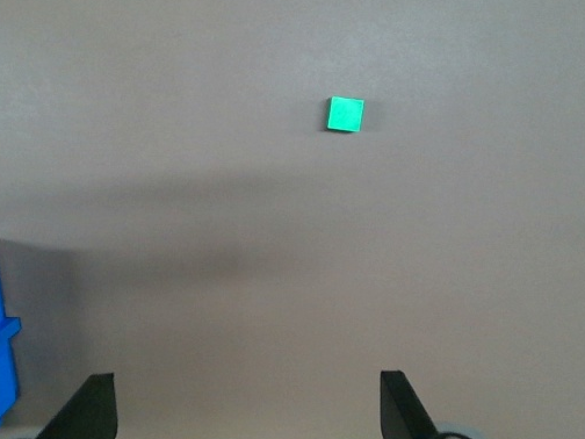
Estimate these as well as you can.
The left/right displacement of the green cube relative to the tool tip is 9.0 cm right.
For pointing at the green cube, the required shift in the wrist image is up.
